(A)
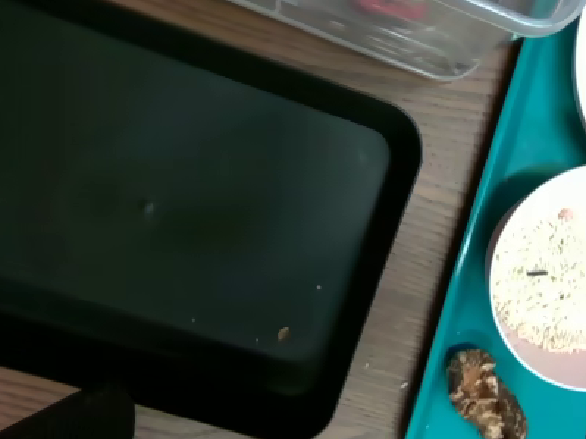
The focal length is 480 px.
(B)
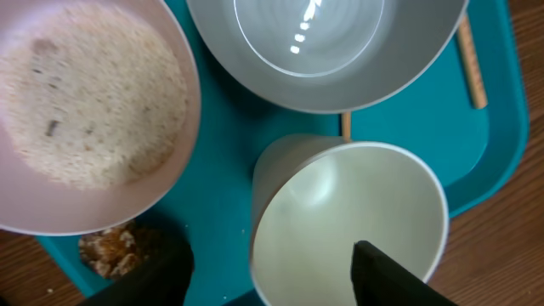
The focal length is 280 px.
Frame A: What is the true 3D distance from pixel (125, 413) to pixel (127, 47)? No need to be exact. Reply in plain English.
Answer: ~23 cm
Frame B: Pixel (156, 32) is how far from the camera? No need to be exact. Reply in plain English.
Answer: It's 13 cm away.
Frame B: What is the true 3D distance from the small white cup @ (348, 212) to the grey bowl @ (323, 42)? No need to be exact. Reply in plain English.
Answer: Straight line: 10 cm.
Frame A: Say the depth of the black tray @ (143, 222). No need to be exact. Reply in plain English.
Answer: 29 cm from the camera.
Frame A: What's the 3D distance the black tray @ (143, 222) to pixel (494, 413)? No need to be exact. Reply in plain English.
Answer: It's about 23 cm.
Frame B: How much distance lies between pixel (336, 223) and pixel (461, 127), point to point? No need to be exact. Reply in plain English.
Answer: Approximately 12 cm.
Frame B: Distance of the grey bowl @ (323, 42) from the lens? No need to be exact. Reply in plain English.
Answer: The grey bowl @ (323, 42) sits about 16 cm away.
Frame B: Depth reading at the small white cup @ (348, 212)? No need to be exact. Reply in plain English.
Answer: Maybe 16 cm.
